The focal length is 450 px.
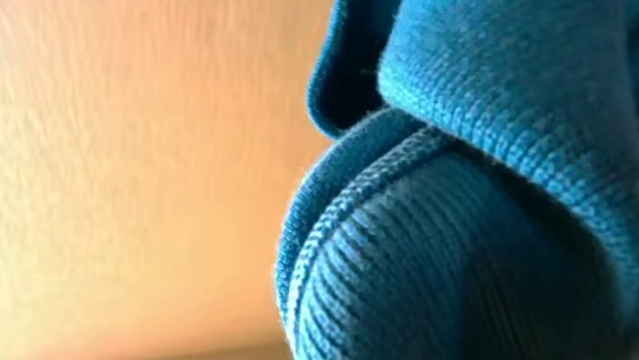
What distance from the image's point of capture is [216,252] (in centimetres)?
48.2

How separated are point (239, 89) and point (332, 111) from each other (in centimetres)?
26.2

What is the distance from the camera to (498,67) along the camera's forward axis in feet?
0.199

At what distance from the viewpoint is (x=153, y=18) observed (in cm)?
33.5

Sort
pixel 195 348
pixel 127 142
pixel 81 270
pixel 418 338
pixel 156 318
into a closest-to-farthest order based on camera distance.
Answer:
pixel 418 338
pixel 127 142
pixel 81 270
pixel 156 318
pixel 195 348

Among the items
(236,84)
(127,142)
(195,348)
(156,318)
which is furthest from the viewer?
(195,348)

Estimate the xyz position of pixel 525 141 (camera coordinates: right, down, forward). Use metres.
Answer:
(0.028, -0.005, 0.058)

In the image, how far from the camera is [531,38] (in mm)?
61

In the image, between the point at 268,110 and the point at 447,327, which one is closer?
the point at 447,327

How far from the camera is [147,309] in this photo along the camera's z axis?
1.759 ft

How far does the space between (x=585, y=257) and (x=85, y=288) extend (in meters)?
0.543

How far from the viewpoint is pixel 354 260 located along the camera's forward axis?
0.061m

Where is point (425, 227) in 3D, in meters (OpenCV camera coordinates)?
(0.015, 0.007, 0.062)

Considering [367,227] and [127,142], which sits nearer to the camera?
[367,227]

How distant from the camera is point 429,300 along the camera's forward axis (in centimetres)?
6.2

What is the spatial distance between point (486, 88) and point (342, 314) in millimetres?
37

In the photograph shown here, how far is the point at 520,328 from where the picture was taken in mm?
64

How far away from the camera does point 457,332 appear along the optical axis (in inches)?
2.48

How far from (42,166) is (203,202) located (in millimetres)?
134

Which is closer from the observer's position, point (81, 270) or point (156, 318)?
point (81, 270)

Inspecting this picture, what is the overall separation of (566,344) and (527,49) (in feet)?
0.144

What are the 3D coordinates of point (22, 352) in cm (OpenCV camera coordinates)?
(-34.8, 20.4, 57.5)
